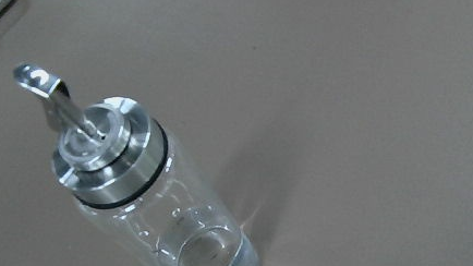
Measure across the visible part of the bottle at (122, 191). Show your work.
True span: about 5.7 cm
Edge pixels: (93, 224), (173, 135)
Span in the image = sqrt((173 - 93)^2 + (224 - 135)^2) = 120 px
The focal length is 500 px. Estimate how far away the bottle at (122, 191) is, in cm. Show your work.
Depth = focal length * true span / span in the image = 500 * 5.7 / 120 = 23.8 cm
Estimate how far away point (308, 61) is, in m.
0.434
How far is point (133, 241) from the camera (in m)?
0.255
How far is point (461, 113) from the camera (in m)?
0.372
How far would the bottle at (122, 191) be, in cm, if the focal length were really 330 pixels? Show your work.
Depth = focal length * true span / span in the image = 330 * 5.7 / 120 = 15.7 cm
